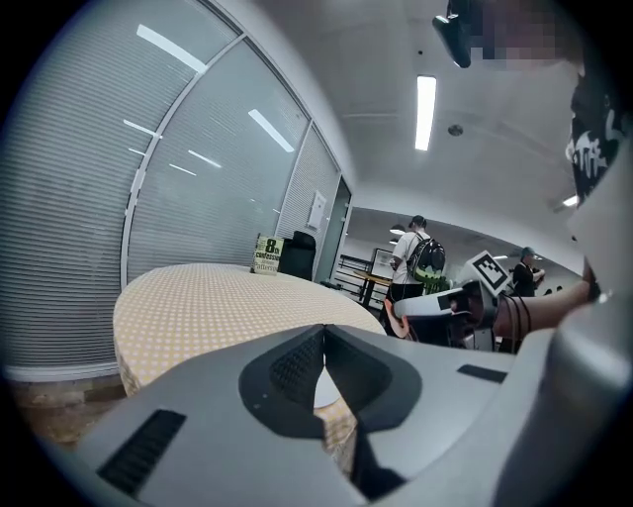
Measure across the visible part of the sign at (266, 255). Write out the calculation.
True size ≈ 15.9 cm
Opposite edges: (254, 253), (280, 258)
Size in the image = √((280 − 254)² + (258 − 253)²) = 26 px
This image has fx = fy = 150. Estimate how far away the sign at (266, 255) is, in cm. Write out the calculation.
Depth = focal length × true size / size in the image = 150 × 15.9 / 26 = 91.7 cm
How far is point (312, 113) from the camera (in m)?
1.284
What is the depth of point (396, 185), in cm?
273.9
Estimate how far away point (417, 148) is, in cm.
169.3
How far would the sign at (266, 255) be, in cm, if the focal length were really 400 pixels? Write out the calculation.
Depth = focal length × true size / size in the image = 400 × 15.9 / 26 = 244.6 cm
